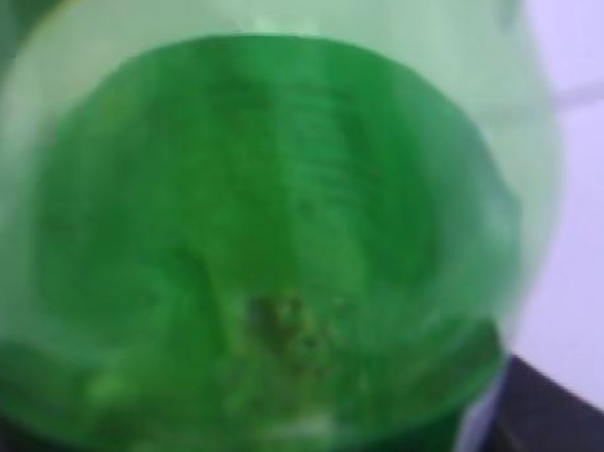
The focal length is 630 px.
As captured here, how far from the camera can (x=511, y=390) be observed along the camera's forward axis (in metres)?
0.081

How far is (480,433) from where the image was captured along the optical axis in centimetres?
7.2

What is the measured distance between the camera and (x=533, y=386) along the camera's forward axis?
0.080 m

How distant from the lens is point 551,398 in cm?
7.7

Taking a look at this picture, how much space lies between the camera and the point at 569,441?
0.226ft

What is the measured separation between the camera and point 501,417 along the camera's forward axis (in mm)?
74

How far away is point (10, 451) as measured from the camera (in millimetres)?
66
